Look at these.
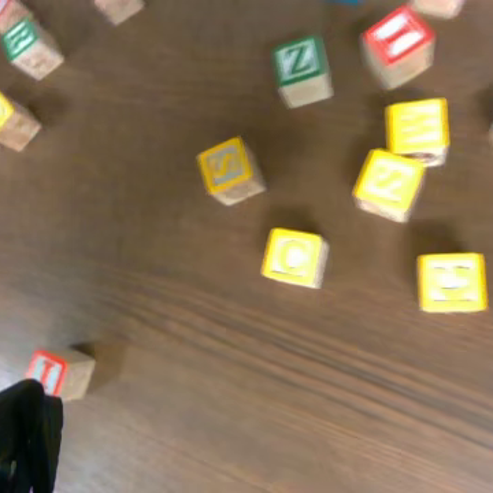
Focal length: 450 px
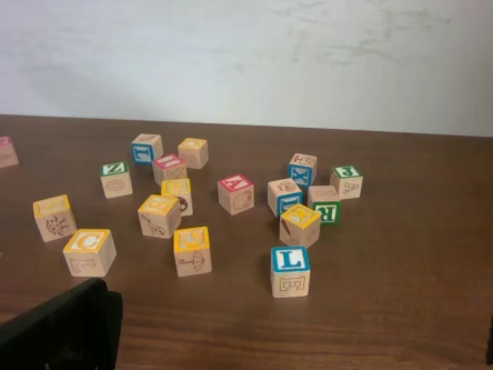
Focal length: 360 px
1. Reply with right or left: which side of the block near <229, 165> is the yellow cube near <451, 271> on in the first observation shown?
right
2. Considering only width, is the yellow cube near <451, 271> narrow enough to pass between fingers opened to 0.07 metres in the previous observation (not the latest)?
yes
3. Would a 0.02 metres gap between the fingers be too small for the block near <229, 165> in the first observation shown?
yes
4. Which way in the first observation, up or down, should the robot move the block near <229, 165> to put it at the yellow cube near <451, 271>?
down
